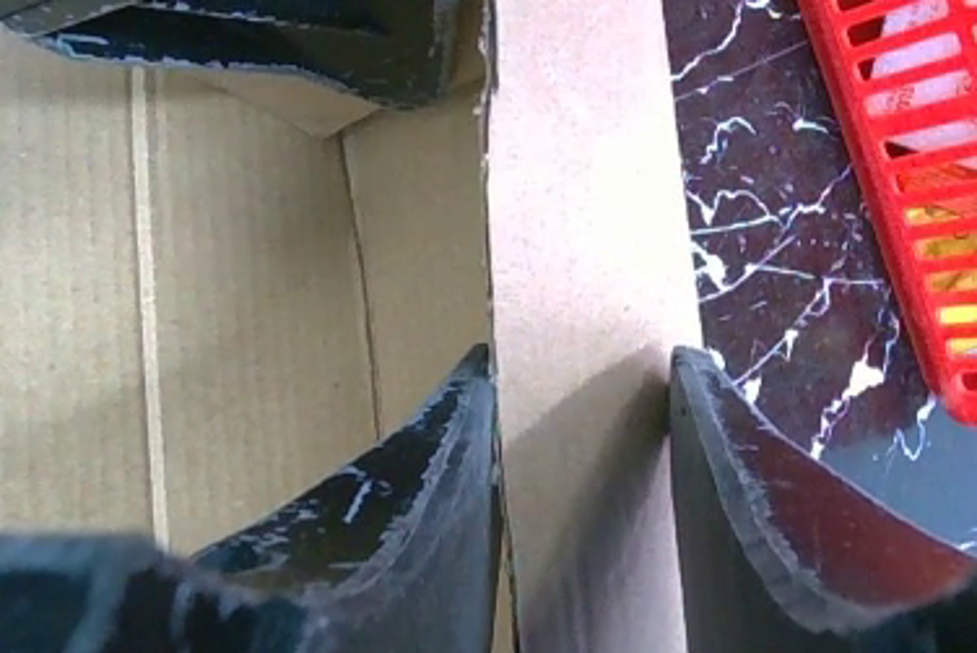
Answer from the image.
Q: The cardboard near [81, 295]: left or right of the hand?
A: Left.
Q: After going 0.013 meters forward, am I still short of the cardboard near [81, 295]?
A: Yes.
